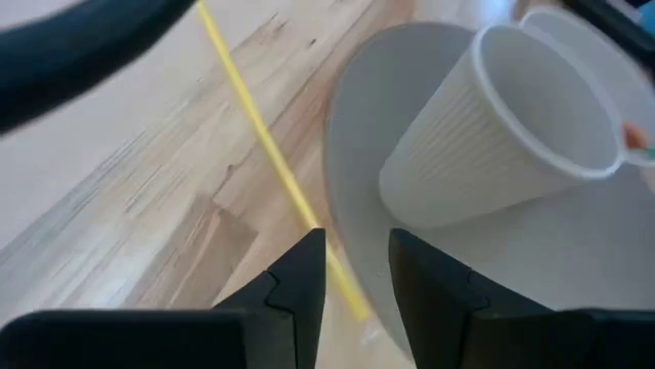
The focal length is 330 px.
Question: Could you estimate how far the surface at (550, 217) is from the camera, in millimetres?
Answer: The surface at (550, 217) sits 281 mm from the camera.

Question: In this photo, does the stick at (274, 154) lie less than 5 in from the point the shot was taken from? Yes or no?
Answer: no

